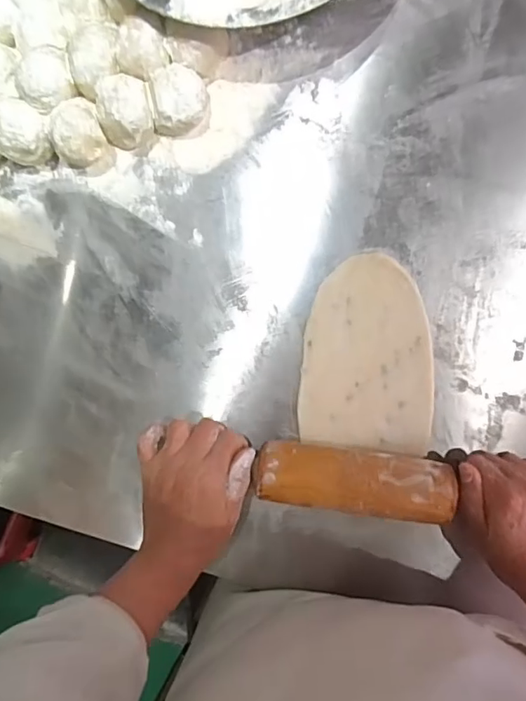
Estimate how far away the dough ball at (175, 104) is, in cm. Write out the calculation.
Edge pixels: (176, 63), (176, 137)
True size ≈ 6.6 cm
Size in pixels = 137 - 63 = 74 px
Focal length ≈ 520 px
Distance from the camera = focal length * true size / size in pixels = 520 * 6.6 / 74 = 46.4 cm
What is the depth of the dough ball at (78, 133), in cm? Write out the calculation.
Edge pixels: (63, 101), (89, 167)
True size ≈ 6.3 cm
Size in pixels = sqrt((89 - 63)^2 + (167 - 101)^2) = 71 px
Distance from the camera = focal length * true size / size in pixels = 520 * 6.3 / 71 = 46.1 cm
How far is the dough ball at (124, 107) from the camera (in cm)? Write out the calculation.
Edge pixels: (124, 74), (124, 150)
True size ≈ 6.8 cm
Size in pixels = 150 - 74 = 76 px
Distance from the camera = focal length * true size / size in pixels = 520 * 6.8 / 76 = 46.5 cm
